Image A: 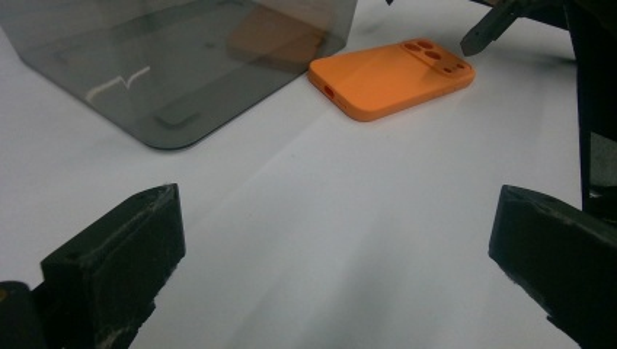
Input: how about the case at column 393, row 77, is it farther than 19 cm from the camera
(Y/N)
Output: Y.
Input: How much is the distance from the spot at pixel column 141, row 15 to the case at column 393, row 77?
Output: Straight line: 19.3 cm.
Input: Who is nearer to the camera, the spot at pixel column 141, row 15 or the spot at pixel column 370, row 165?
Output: The closer one is the spot at pixel column 141, row 15.
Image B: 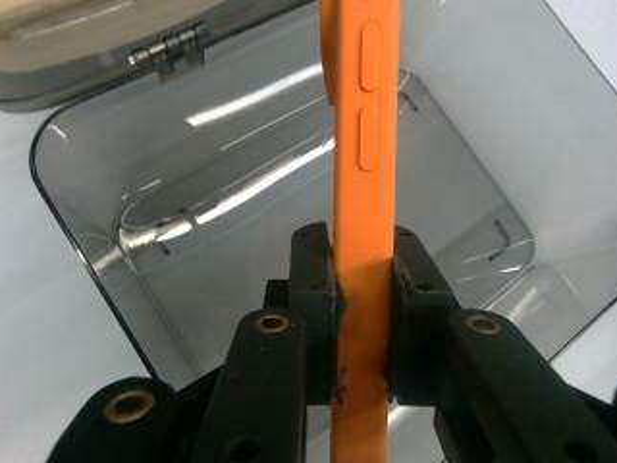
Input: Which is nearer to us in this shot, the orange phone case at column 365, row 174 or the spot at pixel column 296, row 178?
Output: I'd say the orange phone case at column 365, row 174.
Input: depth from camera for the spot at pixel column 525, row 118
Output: Its depth is about 23.9 cm.
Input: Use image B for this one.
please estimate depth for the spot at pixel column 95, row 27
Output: 25.4 cm or so.
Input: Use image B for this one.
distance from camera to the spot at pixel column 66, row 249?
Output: The spot at pixel column 66, row 249 sits about 22.2 cm away.
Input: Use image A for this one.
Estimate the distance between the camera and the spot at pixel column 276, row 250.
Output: 15.6 cm.
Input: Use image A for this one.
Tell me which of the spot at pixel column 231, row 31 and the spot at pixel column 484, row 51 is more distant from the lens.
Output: I'd go with the spot at pixel column 484, row 51.
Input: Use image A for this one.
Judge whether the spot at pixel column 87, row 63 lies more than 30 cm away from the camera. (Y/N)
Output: N.
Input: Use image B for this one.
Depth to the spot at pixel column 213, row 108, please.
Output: Estimated at 25.7 cm.
